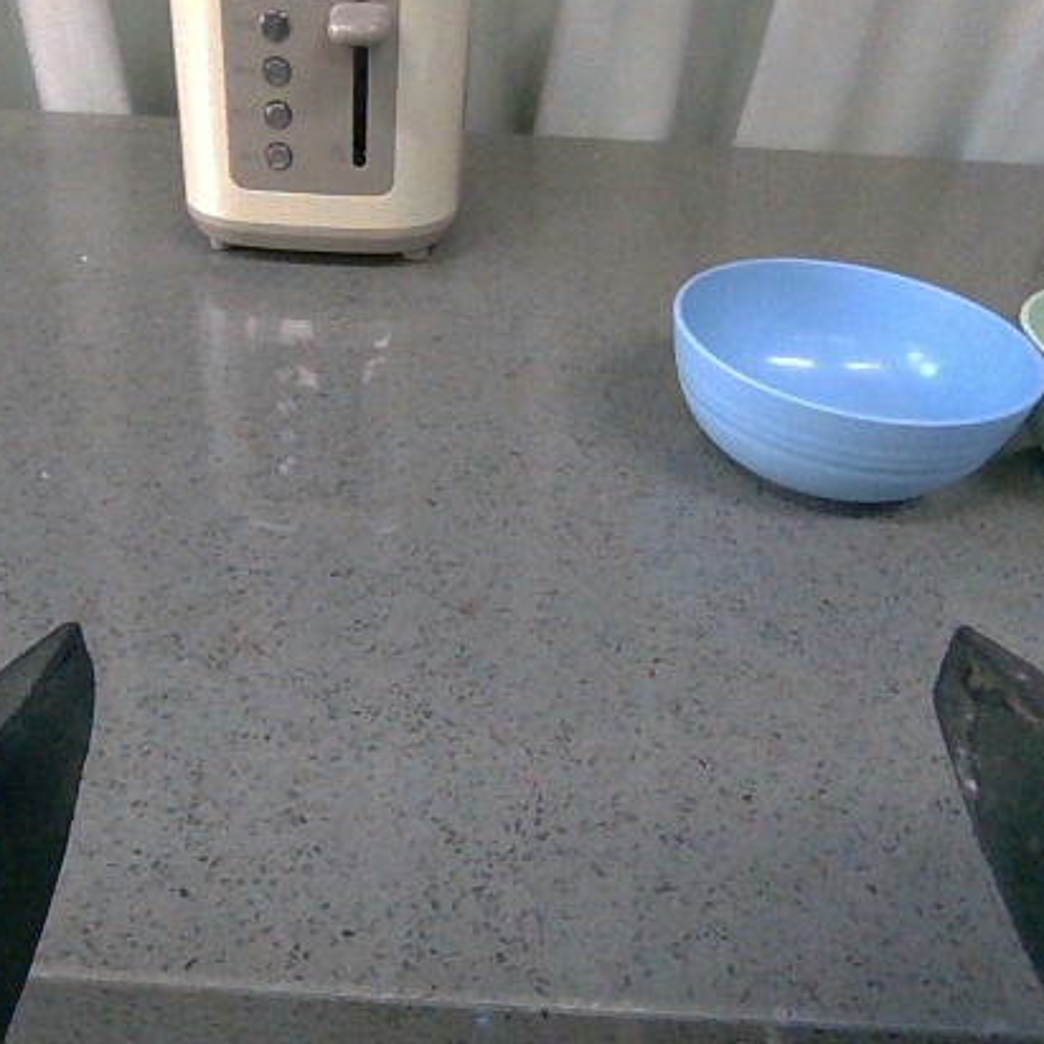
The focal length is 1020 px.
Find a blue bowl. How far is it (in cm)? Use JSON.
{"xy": [849, 382], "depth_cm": 43.0}
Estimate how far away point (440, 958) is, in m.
0.23
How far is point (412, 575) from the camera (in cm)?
34.1
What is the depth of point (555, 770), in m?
0.27
